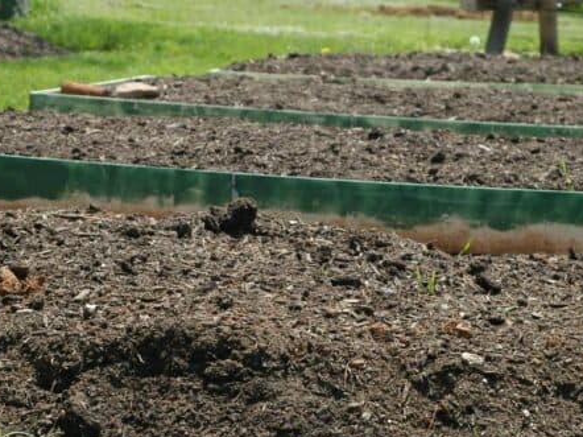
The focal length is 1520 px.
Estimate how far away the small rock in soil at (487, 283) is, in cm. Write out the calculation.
Endpoints: (473, 275), (499, 293)
True span: about 12.8 cm
Span in the image = sqrt((499 - 473)^2 + (293 - 275)^2) = 32 px
Distance = focal length * true span / span in the image = 1520 * 12.8 / 32 = 608.0 cm
